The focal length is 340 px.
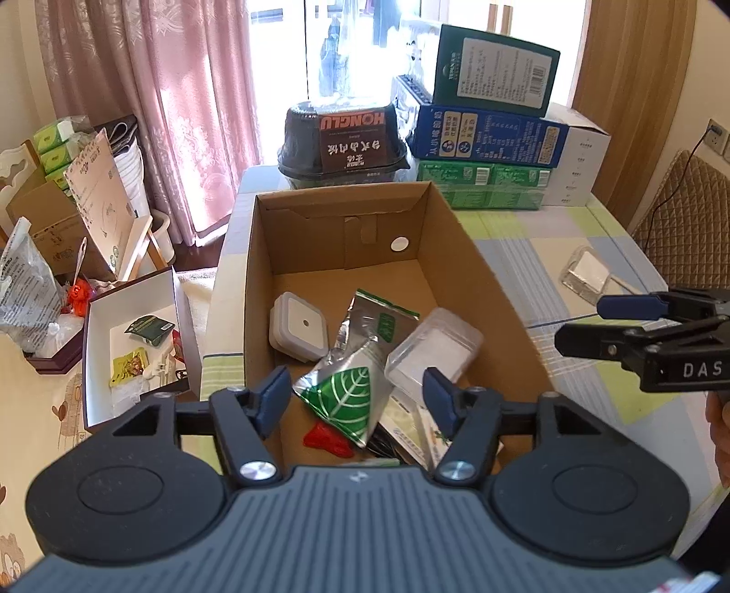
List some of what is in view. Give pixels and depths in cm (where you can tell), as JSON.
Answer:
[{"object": "clear plastic case", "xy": [434, 349]}, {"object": "small clear packet", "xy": [586, 274]}, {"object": "silver-green foil pouch", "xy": [365, 329], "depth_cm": 33.9}, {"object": "open cardboard box", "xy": [461, 274], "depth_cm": 34.4}, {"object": "chair", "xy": [685, 219]}, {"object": "black food container", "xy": [347, 142], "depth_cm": 45.7}]

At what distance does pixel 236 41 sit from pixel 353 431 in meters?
1.432

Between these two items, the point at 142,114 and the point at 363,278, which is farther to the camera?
the point at 142,114

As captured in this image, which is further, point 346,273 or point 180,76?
point 180,76

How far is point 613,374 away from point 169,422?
484 mm

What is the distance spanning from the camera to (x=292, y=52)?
125.6cm

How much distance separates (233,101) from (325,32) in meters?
0.579

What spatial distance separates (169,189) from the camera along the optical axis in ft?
4.531

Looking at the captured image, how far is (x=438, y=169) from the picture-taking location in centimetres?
50.4

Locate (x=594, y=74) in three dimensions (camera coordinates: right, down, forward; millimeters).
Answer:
(564, -516, 538)

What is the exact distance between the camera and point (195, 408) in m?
0.089

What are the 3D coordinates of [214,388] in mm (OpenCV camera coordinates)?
(-158, 108, 338)

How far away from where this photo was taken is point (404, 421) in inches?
11.53

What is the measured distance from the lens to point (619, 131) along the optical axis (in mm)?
661

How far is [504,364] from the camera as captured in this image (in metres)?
0.274

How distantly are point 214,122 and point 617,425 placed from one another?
164.1 cm

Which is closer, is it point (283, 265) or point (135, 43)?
point (283, 265)

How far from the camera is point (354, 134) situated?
1.489ft
